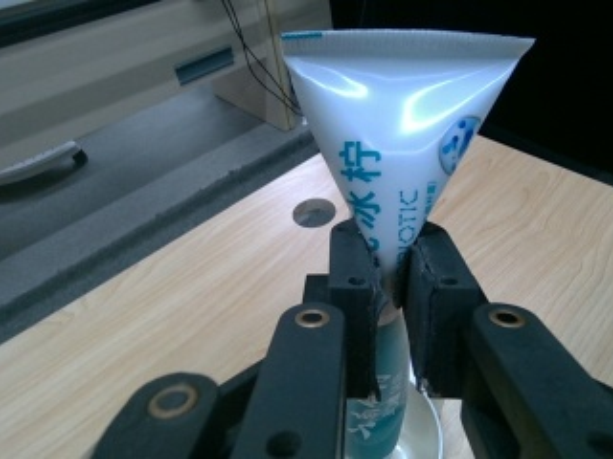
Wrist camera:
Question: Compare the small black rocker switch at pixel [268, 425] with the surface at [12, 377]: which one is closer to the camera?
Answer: I'd need a view that shows the small black rocker switch, and this one doesn't.

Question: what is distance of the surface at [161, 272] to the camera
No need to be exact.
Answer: I'd say 441 mm.

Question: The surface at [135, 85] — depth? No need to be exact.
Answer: Maybe 1316 mm.

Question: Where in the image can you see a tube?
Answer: [403, 144]

